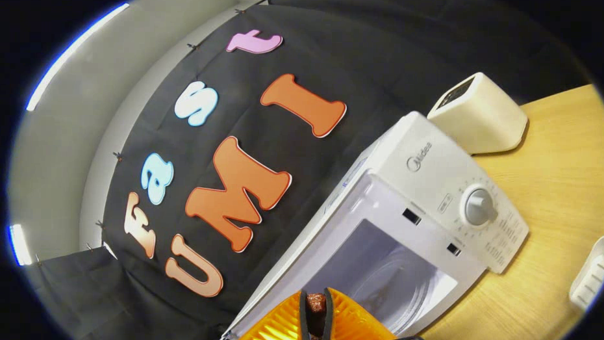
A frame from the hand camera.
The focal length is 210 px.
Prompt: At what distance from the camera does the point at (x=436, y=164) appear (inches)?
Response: That's 6.5 in.

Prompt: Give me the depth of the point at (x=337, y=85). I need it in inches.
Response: Estimated at 27.5 in.

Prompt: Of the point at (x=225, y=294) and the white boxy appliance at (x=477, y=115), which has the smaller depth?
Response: It's the white boxy appliance at (x=477, y=115).

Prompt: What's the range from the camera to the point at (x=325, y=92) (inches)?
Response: Depth: 27.7 in.

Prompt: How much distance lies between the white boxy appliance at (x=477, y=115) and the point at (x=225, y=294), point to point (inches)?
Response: Around 43.4 in.

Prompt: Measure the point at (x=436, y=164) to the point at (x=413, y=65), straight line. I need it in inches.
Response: Best guess: 29.3 in.

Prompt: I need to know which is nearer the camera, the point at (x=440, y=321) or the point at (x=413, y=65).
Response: the point at (x=440, y=321)

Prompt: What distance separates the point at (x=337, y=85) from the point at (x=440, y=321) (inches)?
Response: Somewhere around 31.5 in.

